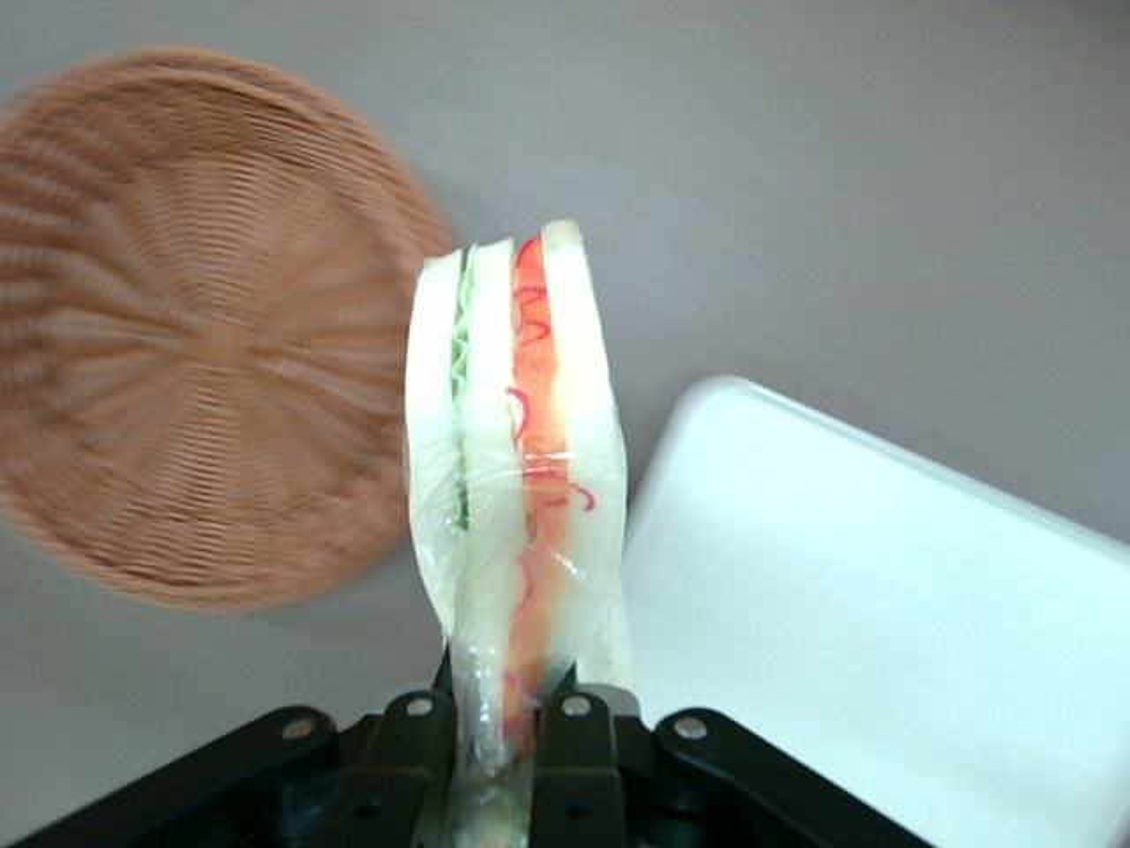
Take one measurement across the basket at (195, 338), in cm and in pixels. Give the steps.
Real size ≈ 28.7 cm
Edge pixels: (225, 57), (225, 608)
Apparent size = 608 − 57 = 551 px
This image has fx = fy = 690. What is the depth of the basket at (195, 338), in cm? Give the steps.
Distance = focal length × real size ÷ apparent size = 690 × 28.7 ÷ 551 = 35.9 cm
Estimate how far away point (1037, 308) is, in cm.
40.5
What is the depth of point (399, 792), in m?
0.090
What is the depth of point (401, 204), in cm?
34.7
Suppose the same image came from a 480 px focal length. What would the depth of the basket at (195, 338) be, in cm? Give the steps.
Distance = focal length × real size ÷ apparent size = 480 × 28.7 ÷ 551 = 25.0 cm
